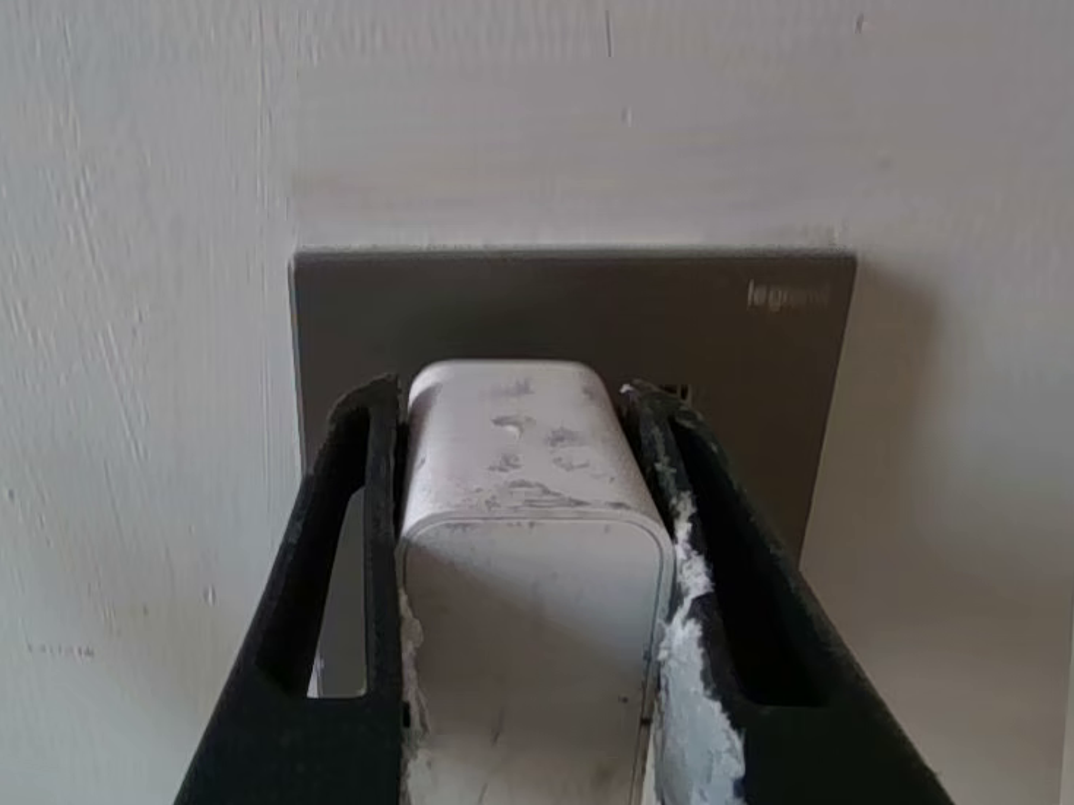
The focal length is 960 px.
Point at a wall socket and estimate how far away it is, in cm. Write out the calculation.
Position in the image: (751, 339)
Edges: (292, 304), (831, 404)
Size in pixels = √((831 − 292)² + (404 − 304)²) = 548 px
Actual size ≈ 8.7 cm
Distance = focal length × actual size ÷ size in pixels = 960 × 8.7 ÷ 548 = 15.2 cm
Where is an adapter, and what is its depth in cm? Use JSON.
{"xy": [535, 531], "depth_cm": 9.0}
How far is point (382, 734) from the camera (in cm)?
7.5
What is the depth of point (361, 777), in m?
0.071
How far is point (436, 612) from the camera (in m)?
0.095
